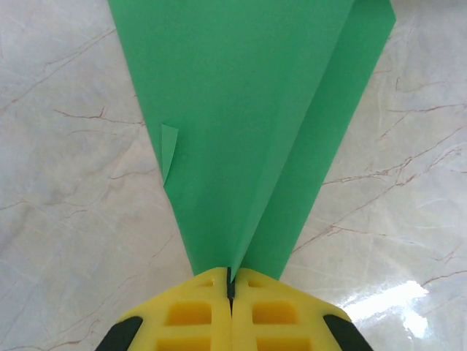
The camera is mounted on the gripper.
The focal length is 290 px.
### State the up/down offset of the green paper sheet located at [245, 77] from the gripper's pointing line in the end effector's frame. (Unit: m) A rough figure will do.
up 0.06

### Say the depth of the green paper sheet located at [245, 77]. (Unit: m) A rough figure will do.
0.10

